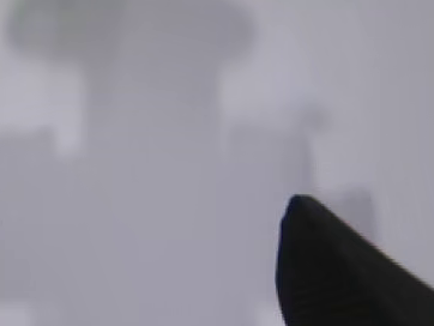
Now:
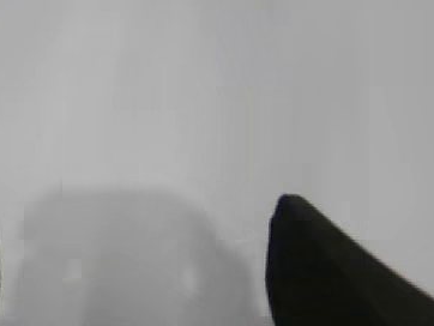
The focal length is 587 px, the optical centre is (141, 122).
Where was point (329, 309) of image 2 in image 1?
on the gripper
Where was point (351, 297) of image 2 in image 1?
on the gripper
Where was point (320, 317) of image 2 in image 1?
on the gripper
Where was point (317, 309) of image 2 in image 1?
on the gripper
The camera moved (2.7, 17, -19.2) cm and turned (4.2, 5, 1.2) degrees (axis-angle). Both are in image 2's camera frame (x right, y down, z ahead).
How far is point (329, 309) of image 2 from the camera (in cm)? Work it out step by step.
Match in image 1: it moves with the camera, so can't triangulate
Depth by eye ≈ 9.4 cm
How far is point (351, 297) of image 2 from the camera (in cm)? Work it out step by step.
Match in image 1: it moves with the camera, so can't triangulate
Depth by eye ≈ 8.7 cm
